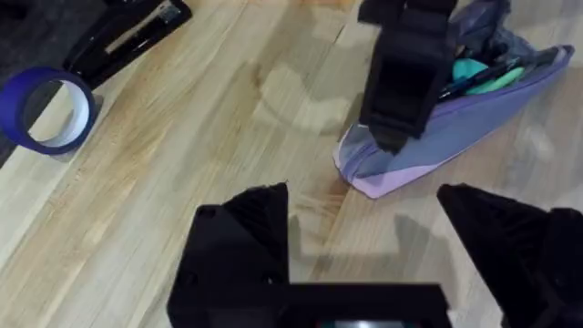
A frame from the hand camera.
Q: Is the separation between the black stapler @ (127, 36) and the camera under 10 inches?
1: No
2: Yes
A: 1: No
Q: Compare the depth of the surface at (321, 273) and the surface at (109, 67). Which is farther?
1: the surface at (109, 67)
2: the surface at (321, 273)
A: 1: the surface at (109, 67)
Q: From where this photo was taken, how far away is the surface at (56, 55)?
1: 28 inches
2: 261 inches
3: 59 inches
4: 125 inches
A: 3: 59 inches
Q: Give the depth of the surface at (329, 159) relative to the camera.
1: 9 inches
2: 14 inches
3: 5 inches
A: 2: 14 inches
